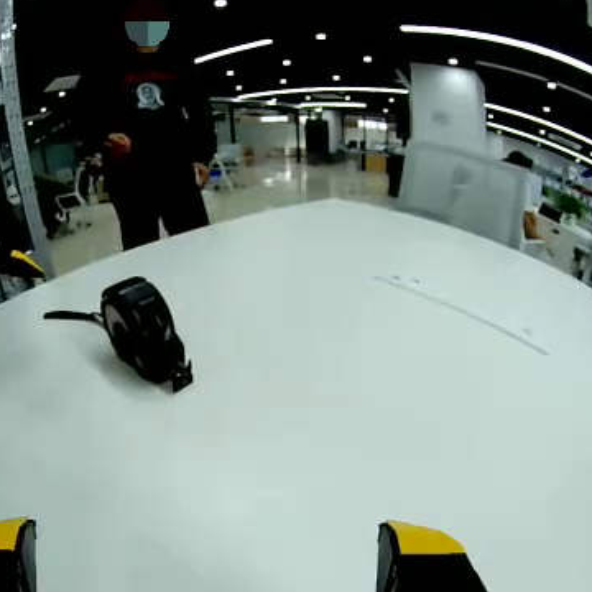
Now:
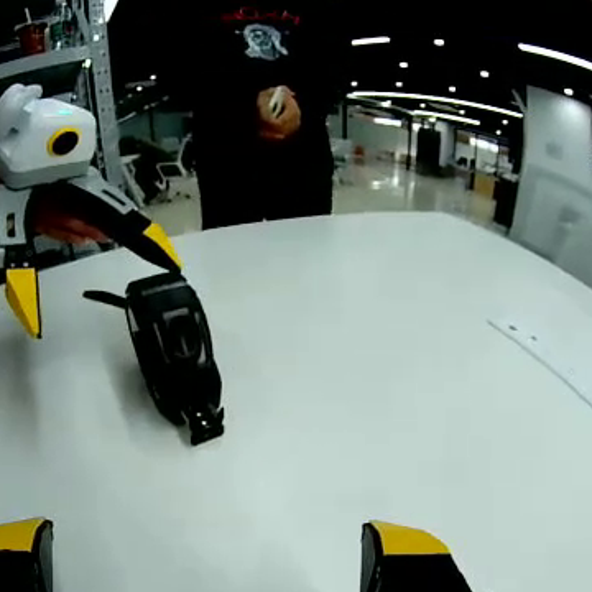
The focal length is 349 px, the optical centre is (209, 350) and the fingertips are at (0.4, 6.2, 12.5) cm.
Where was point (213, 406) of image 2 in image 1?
[182, 362]
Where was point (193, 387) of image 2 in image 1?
[165, 352]
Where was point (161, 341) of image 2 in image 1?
[140, 320]
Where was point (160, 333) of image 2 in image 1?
[138, 315]
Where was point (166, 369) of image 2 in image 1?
[146, 340]
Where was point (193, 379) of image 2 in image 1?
[164, 347]
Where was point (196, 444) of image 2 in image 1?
[177, 391]
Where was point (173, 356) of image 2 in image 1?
[150, 328]
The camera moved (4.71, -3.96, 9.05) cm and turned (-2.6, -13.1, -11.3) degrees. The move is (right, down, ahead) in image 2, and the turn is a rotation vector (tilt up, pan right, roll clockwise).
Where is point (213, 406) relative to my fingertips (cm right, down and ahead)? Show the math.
Match in image 1: (182, 362)
Lens distortion: small
Corrected for the turn = (182, 362) rotated by (2.6, 13.1, 11.3) degrees = (261, 349)
Disparity in y = 349 - 406 = -57 px
Pixels from centre = 349 - 350 = -1 px
Depth = (focal length * move down - pixels from centre * move ahead) / disparity = (349 * (-3.96) - (-1) * 9.05) / (-57) = (-1382.04 - (-9.05)) / (-57) = -1372.99 / (-57) = 24.1 cm
Right of the camera = (x - centre x) * depth / focal length = (213 - 209) * 24.1 / 349 = 0.3 cm
Down from the camera = (y - centre y) * depth / focal length = (406 - 350) * 24.1 / 349 = 3.9 cm
Offset = (right, down, depth) - fingertips = (0.3, 3.9, 24.1) - (0.4, 6.2, 12.5) = (-0.1, -2.3, 11.6) cm
Between the fingers? no
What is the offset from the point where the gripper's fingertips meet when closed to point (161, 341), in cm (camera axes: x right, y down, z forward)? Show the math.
Match in image 1: (140, 320)
Lens distortion: small
Corrected for the turn = (140, 320) rotated by (2.6, 13.1, 11.3) degrees = (229, 300)
Disparity in x = 229 - 161 = 68 px
Pixels from centre = 229 - 209 = 20 px
Depth = (focal length * move right - pixels from centre * move ahead) / disparity = (349 * 4.71 - 20 * 9.05) / 68 = (1643.79 - 181) / 68 = 1462.79 / 68 = 21.5 cm
Right of the camera = (x - centre x) * depth / focal length = (161 - 209) * 21.5 / 349 = -3.0 cm
Down from the camera = (y - centre y) * depth / focal length = (341 - 350) * 21.5 / 349 = -0.6 cm
Offset = (right, down, depth) - fingertips = (-3.0, -0.6, 21.5) - (0.4, 6.2, 12.5) = (-3.4, -6.8, 9.0) cm
Between the fingers? no
